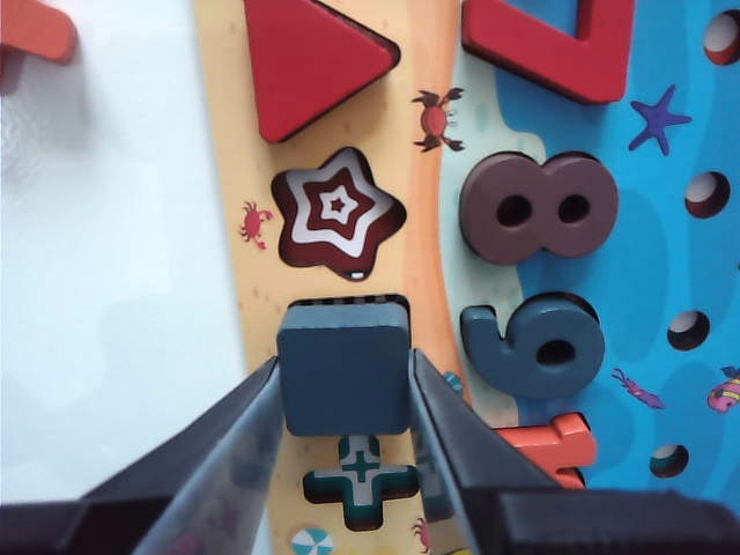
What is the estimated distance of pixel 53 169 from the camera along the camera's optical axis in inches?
4.92

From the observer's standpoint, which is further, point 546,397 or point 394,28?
point 546,397

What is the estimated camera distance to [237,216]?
0.14 meters

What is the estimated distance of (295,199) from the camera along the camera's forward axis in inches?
5.51

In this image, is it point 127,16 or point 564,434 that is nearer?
point 127,16

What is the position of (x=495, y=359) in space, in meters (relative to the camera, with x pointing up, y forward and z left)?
(-0.023, 0.144, -0.033)

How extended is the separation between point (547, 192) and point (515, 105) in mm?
23

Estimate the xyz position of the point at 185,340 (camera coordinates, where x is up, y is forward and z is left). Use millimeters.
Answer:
(-18, 149, 54)

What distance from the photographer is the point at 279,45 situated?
118mm

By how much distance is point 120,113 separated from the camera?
0.13 meters

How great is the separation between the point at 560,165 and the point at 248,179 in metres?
0.08

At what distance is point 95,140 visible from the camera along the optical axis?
0.415 feet

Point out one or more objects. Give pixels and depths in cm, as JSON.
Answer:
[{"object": "cube", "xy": [343, 367], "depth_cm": 11.5}]

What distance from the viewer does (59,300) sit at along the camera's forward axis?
0.13 meters

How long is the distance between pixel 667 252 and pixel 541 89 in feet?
0.19

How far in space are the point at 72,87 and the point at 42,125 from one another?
0.01 metres

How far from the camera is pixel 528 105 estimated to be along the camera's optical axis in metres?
0.13
